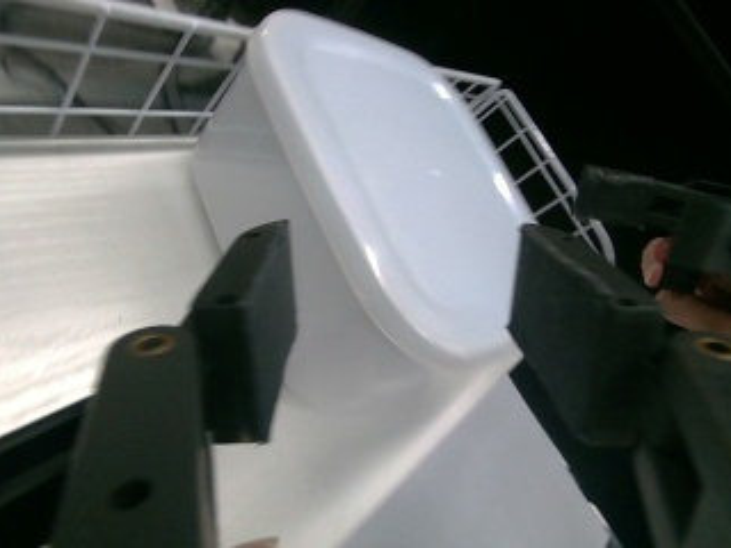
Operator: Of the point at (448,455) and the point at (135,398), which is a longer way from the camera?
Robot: point at (448,455)
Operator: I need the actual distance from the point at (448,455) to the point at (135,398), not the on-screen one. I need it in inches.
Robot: 18.2
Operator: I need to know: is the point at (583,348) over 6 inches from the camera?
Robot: No.
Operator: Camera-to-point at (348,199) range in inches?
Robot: 10.9
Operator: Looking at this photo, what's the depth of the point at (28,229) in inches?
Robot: 12.5
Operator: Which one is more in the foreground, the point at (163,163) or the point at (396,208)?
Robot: point at (396,208)
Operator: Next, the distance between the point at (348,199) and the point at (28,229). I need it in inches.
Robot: 8.2
